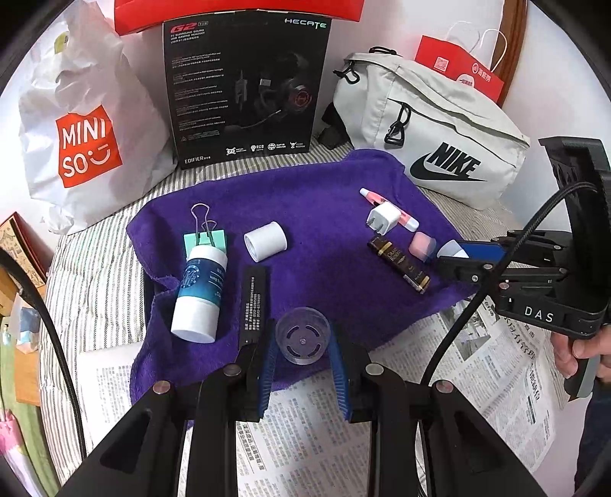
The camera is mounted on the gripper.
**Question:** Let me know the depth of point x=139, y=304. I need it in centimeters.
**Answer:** 18.7

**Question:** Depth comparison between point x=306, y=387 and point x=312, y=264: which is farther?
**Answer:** point x=312, y=264

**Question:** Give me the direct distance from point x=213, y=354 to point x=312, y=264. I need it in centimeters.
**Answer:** 12.3

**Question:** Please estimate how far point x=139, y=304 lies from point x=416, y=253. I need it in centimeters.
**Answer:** 29.6

